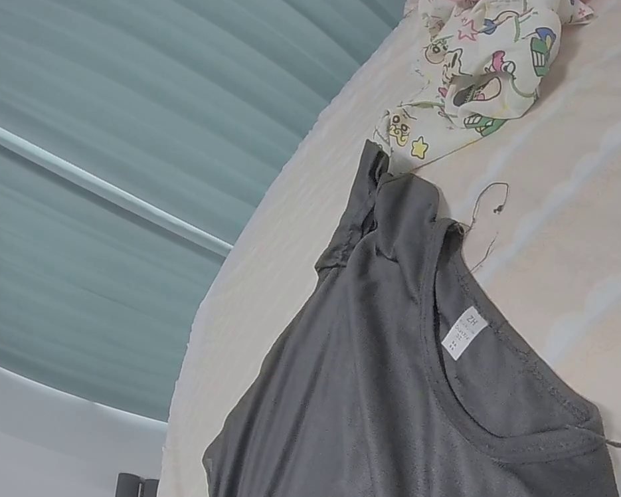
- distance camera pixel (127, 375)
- Close to 2242 millimetres.
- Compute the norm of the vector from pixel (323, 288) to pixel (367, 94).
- Roughly 582 millimetres.
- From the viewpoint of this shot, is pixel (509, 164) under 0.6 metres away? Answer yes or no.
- yes
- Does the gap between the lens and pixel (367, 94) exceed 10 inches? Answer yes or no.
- yes
